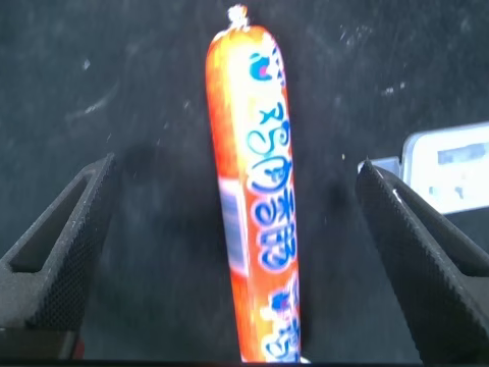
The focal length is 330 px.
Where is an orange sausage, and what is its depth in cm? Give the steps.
Location: (253, 152)
Edge pixels: (219, 188), (294, 180)
Size in pixels = sqrt((294 - 219)^2 + (188 - 180)^2) = 75 px
Physical size ≈ 2.8 cm
Distance from the camera = focal length * physical size / size in pixels = 330 * 2.8 / 75 = 12.3 cm
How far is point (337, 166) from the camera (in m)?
0.145
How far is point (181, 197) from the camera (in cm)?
14.2
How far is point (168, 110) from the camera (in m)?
0.130
